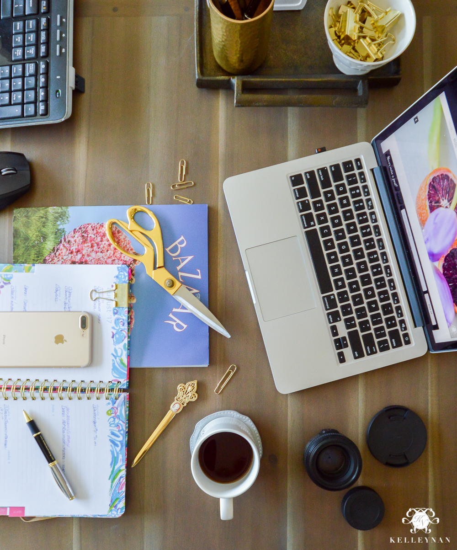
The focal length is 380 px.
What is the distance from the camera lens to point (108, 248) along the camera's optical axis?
0.70 metres

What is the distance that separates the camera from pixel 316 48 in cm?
69

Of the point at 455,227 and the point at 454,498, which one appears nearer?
the point at 455,227

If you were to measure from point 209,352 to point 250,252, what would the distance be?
7.7 inches

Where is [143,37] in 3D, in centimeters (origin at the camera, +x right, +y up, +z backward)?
(-16, 45, -72)

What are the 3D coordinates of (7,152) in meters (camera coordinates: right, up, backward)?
(-0.40, 0.22, -0.68)

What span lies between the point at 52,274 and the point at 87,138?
0.26 m

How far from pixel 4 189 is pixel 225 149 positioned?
40 cm

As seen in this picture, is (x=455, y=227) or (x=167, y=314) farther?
(x=167, y=314)

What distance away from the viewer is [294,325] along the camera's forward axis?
0.66 metres

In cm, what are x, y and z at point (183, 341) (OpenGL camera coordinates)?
(-8, -12, -68)

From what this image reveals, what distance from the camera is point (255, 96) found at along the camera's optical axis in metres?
0.68

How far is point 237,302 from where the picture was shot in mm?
697

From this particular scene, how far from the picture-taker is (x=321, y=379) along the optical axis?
0.66 metres

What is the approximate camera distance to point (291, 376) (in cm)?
66

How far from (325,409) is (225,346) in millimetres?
214

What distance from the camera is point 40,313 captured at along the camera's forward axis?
2.23 ft

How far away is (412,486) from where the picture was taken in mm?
679

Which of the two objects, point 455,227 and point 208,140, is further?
point 208,140

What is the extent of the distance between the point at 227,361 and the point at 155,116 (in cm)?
48

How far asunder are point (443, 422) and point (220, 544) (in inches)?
17.9
